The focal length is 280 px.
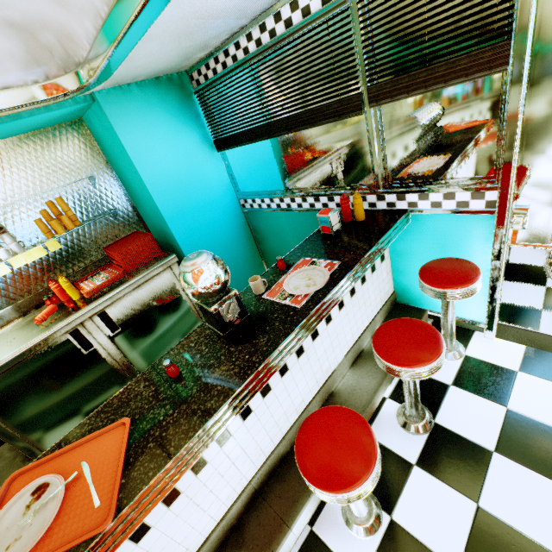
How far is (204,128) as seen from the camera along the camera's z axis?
10.4 ft

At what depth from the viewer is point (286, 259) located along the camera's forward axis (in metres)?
2.10

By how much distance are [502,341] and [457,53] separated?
2.08 m

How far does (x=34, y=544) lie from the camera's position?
0.93 metres

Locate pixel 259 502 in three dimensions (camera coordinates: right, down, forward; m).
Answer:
(-0.11, 1.41, 1.72)

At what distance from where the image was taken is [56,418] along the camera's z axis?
254 cm

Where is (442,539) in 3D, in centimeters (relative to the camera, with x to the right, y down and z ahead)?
(88, 139, 146)

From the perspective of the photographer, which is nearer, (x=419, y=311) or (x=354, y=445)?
(x=354, y=445)

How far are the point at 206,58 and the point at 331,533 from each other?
3.87 meters

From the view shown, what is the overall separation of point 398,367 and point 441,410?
87 centimetres

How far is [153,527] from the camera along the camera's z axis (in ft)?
4.22

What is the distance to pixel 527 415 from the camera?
1783mm

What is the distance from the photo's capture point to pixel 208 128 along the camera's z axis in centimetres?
319

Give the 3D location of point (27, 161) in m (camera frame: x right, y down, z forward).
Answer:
(-2.46, -1.13, 2.73)

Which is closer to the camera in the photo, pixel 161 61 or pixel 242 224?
pixel 161 61

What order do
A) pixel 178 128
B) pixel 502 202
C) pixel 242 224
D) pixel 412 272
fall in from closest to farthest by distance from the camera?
1. pixel 502 202
2. pixel 412 272
3. pixel 178 128
4. pixel 242 224

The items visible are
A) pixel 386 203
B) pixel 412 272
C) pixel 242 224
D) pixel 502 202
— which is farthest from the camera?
pixel 242 224

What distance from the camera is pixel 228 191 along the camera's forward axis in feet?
11.5

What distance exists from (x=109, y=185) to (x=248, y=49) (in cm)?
213

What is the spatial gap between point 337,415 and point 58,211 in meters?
3.30

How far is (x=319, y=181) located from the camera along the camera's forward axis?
2.66 metres

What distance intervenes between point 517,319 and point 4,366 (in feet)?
13.2

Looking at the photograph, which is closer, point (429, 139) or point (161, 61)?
point (429, 139)
